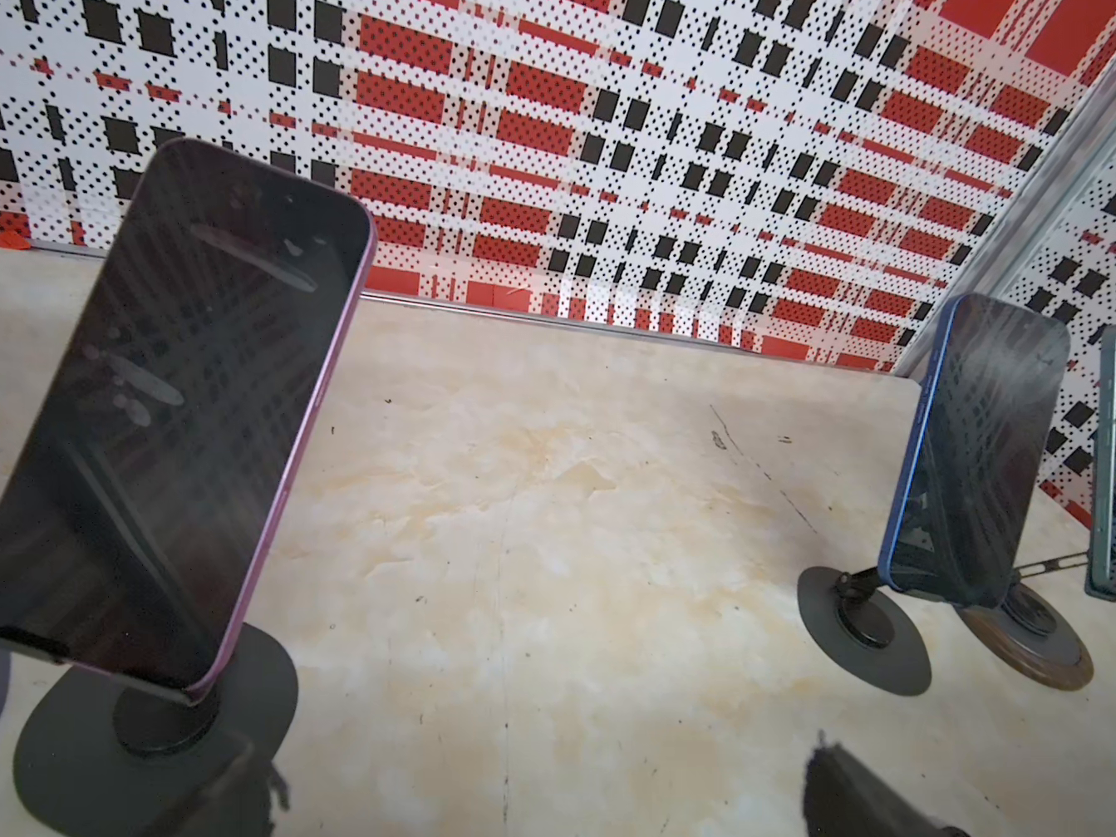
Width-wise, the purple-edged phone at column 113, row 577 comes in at 72 mm.
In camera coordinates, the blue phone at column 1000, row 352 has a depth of 290 mm.
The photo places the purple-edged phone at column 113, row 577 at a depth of 157 mm.
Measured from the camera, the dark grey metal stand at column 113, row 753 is 195 mm away.
